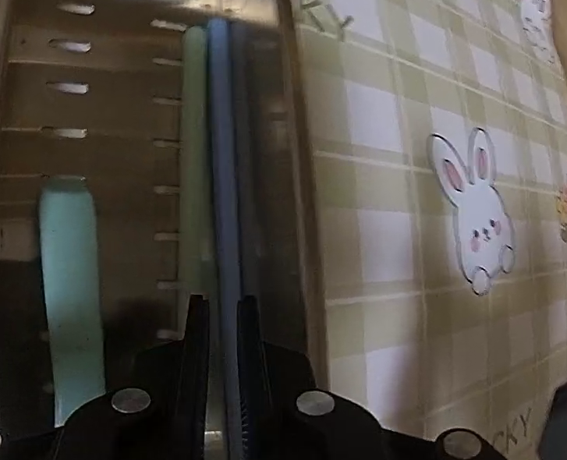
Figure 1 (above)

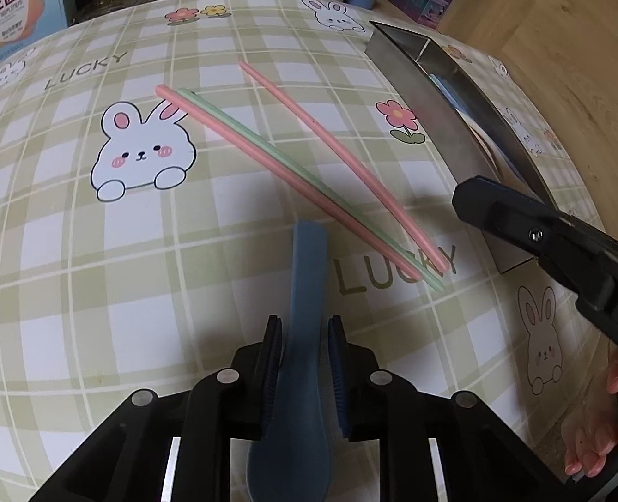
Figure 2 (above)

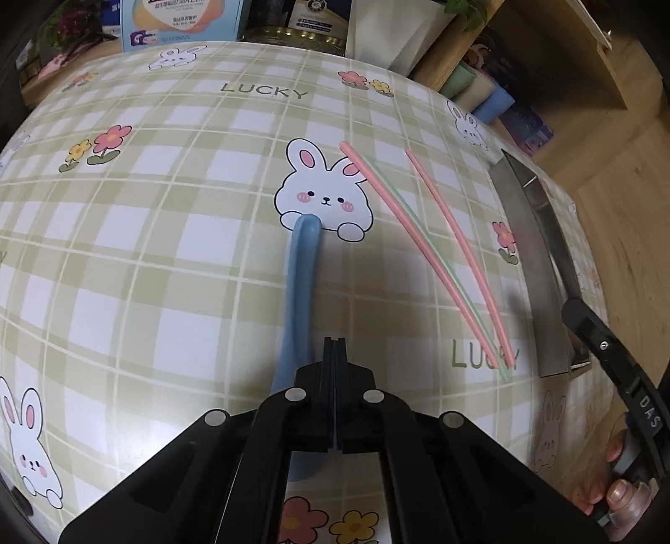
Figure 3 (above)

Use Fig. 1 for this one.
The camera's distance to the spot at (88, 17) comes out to 0.148m.
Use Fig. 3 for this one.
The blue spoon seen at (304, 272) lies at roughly 0.149m from the camera.
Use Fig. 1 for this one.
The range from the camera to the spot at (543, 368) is 0.302m.
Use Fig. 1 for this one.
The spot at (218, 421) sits 0.147m from the camera.
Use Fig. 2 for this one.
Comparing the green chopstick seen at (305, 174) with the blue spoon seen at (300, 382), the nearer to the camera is the blue spoon.
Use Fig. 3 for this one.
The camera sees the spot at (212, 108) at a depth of 0.180m.
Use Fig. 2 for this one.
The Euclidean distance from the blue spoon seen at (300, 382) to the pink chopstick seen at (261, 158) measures 0.125m.
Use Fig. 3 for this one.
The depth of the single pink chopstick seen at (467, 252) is 0.199m.
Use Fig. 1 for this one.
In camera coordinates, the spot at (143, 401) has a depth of 0.081m.
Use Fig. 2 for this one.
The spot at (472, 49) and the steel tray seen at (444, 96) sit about 0.456m from each other.
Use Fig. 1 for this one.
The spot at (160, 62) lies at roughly 0.162m from the camera.
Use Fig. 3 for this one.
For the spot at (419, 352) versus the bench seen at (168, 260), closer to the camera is the bench seen at (168, 260).
